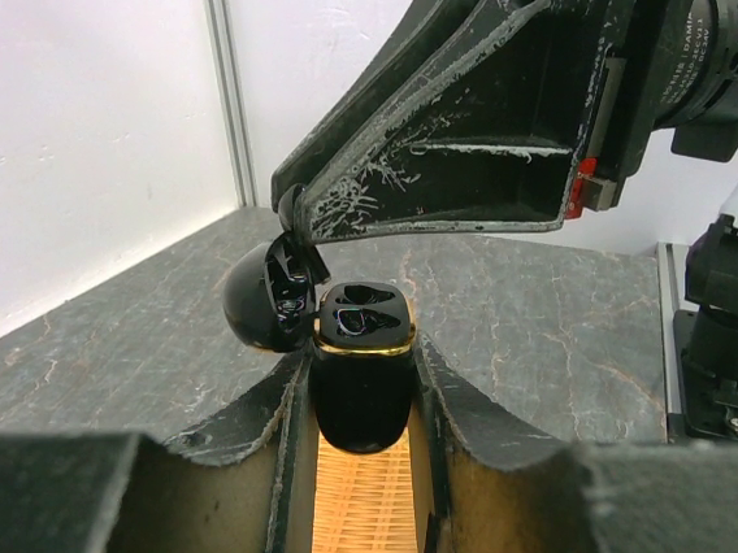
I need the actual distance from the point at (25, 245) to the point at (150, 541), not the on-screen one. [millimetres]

747 mm

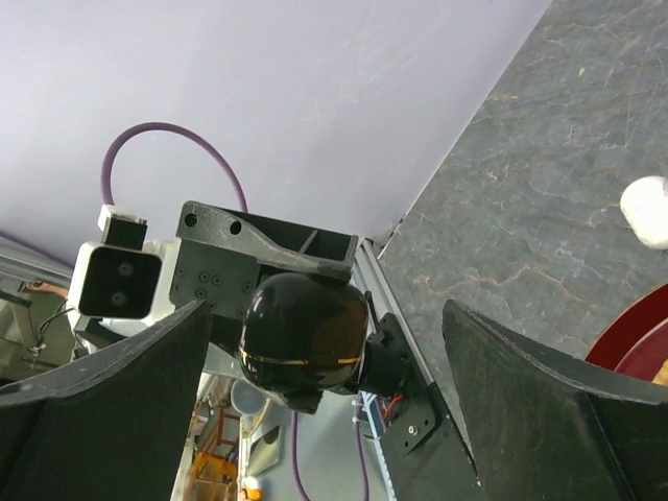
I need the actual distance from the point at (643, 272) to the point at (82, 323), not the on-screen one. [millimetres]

529 mm

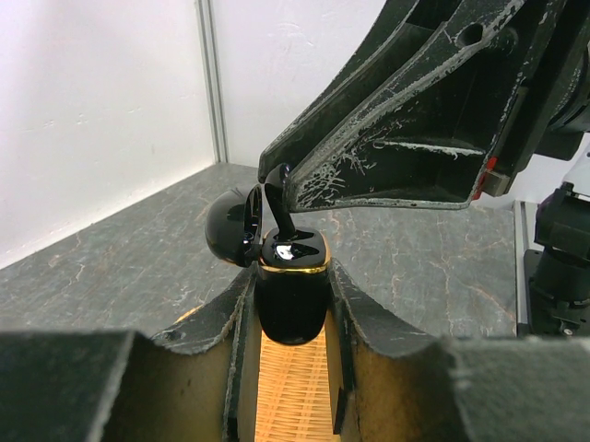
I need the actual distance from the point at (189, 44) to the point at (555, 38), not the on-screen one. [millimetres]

860 mm

